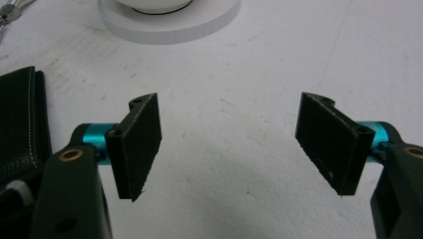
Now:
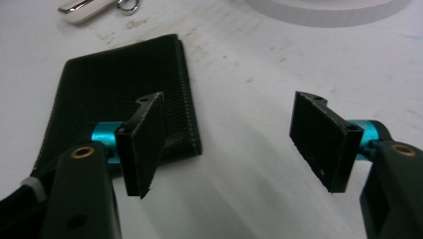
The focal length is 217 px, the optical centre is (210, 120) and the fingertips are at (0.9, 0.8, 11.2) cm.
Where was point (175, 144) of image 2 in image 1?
[16, 165]
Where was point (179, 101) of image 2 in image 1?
[23, 127]
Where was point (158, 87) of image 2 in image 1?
[7, 116]
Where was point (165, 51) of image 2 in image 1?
[18, 82]
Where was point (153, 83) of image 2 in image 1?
[4, 113]
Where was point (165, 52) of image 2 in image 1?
[18, 83]
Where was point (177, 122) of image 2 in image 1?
[19, 146]
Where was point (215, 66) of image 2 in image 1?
[74, 90]
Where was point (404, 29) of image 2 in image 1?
[226, 39]
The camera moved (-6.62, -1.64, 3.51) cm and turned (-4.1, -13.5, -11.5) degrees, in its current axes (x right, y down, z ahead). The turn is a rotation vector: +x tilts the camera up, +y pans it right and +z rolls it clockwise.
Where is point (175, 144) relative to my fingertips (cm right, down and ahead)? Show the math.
In image 1: (16, 165)
Lens distortion: small
Corrected for the turn = (16, 165) rotated by (4.1, 13.5, 11.5) degrees = (91, 115)
Parallax in x = 91 − 175 = -84 px
Pixels from centre = 91 − 210 = -119 px
Depth = (focal length × move right − pixels from centre × move ahead) / parallax = (217 × (-6.62) − (-119) × 3.51) / (-84) = (-1436.54 − (-417.69)) / (-84) = -1018.85 / (-84) = 12.1 cm
Right of the camera = (x − centre x) × depth / focal length = (175 − 210) × 12.1 / 217 = -2.0 cm
Down from the camera = (y − centre y) × depth / focal length = (144 − 120) × 12.1 / 217 = 1.3 cm
From the fingertips = (right, down, depth) − fingertips = (-2.0, 1.3, 12.1) − (0.9, 0.8, 11.2) = (-2.9, 0.5, 0.9) cm
Would closing now pinch that exact spot? maybe
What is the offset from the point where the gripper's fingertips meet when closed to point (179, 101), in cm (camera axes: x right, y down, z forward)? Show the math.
In image 1: (23, 127)
Lens distortion: small
Corrected for the turn = (23, 127) rotated by (4.1, 13.5, 11.5) degrees = (101, 84)
Parallax in x = 101 − 179 = -78 px
Pixels from centre = 101 − 210 = -109 px
Depth = (focal length × move right − pixels from centre × move ahead) / parallax = (217 × (-6.62) − (-109) × 3.51) / (-78) = (-1436.54 − (-382.59)) / (-78) = -1053.95 / (-78) = 13.5 cm
Right of the camera = (x − centre x) × depth / focal length = (179 − 210) × 13.5 / 217 = -1.9 cm
Down from the camera = (y − centre y) × depth / focal length = (101 − 120) × 13.5 / 217 = -1.2 cm
From the fingertips = (right, down, depth) − fingertips = (-1.9, -1.2, 13.5) − (0.9, 0.8, 11.2) = (-2.8, -2.0, 2.3) cm
Would closing now pinch that exact spot? no
